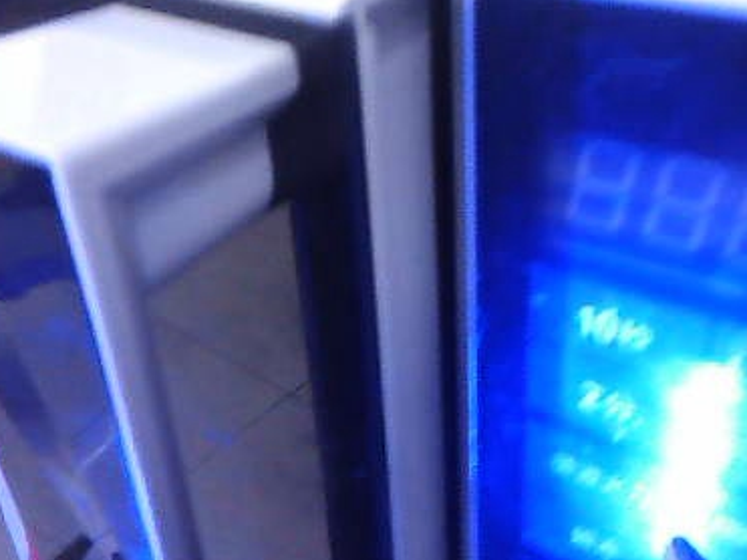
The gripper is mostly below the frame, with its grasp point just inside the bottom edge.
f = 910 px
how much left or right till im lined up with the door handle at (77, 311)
Left: 3.4 cm

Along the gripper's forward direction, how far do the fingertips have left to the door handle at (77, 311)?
1.5 cm

